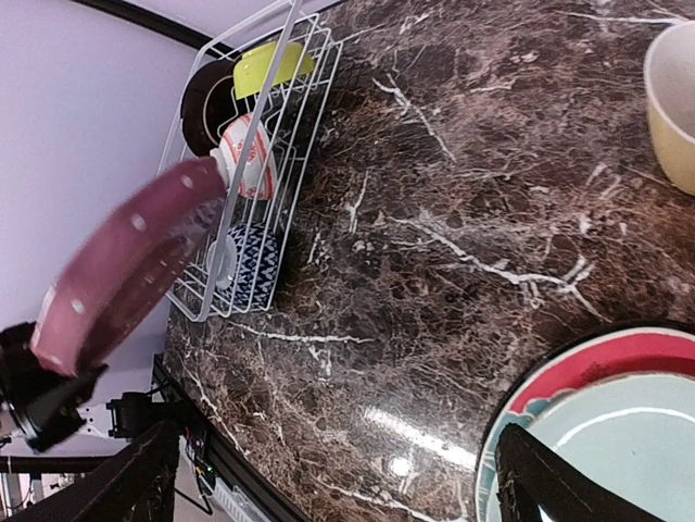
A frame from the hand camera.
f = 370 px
Is the lime-green bowl near <266, 65> left or right of the gripper, and by how much in mm?

left by 83

Along the line the hand is pointing, how far ahead of the fingertips does the red-and-white bowl near <258, 171> lie in mm?

343

The red-and-white bowl near <258, 171> sideways from the fingers: how far in mm?

left by 89

Does the blue patterned bowl near <244, 272> sit on the left-hand side of the gripper in this picture? Reply YES or NO.

YES

How much more forward travel do the fingers need to be level with the blue patterned bowl near <244, 272> in mm?

316

